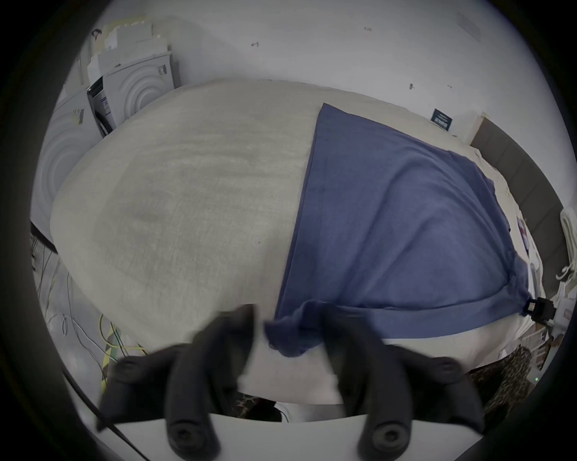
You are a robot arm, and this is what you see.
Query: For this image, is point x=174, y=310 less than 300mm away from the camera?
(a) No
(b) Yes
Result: b
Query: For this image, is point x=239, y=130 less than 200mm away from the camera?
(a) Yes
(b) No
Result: b
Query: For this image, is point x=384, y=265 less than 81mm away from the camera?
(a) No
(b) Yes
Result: a
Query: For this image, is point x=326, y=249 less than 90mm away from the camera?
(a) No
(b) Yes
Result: a
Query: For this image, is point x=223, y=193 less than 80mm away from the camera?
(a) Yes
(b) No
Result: b
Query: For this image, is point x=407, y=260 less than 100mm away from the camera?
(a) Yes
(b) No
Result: b
